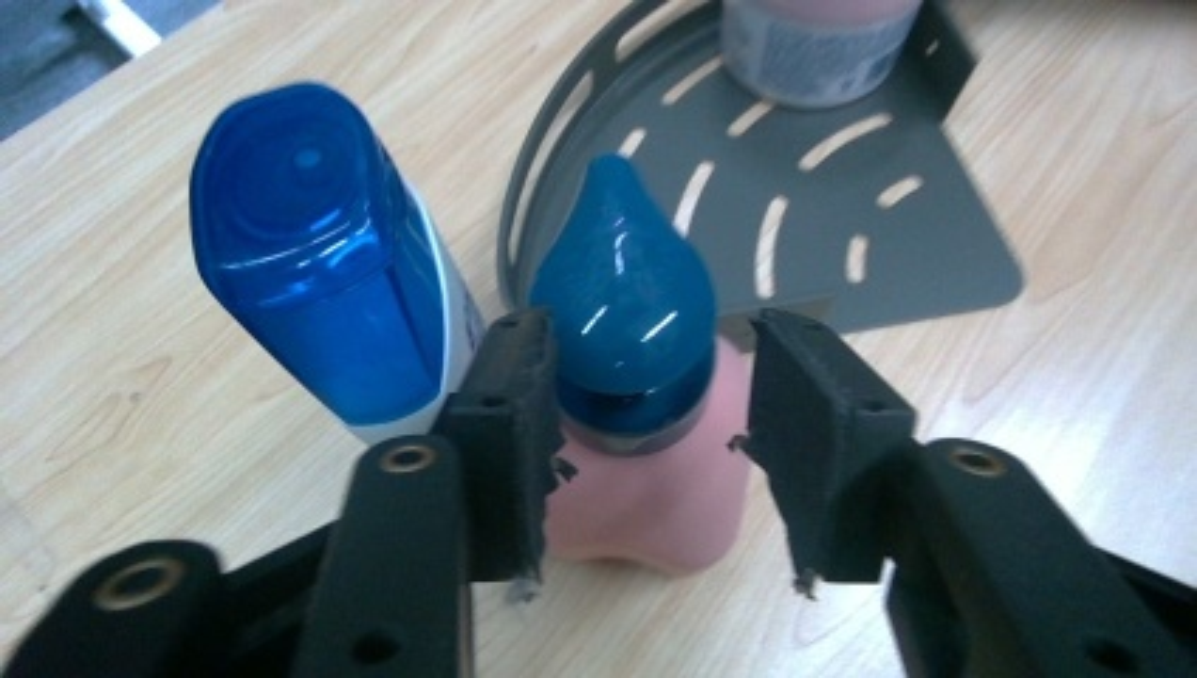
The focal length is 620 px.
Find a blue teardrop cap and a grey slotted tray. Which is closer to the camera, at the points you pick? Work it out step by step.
Blue teardrop cap: pixel (625, 289), depth: about 9.9 cm
Grey slotted tray: pixel (879, 261), depth: about 27.4 cm
Compare the depths: 9.9 < 27.4
Closer: blue teardrop cap
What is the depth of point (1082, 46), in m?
0.322
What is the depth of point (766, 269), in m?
0.276
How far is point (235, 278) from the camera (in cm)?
9.4
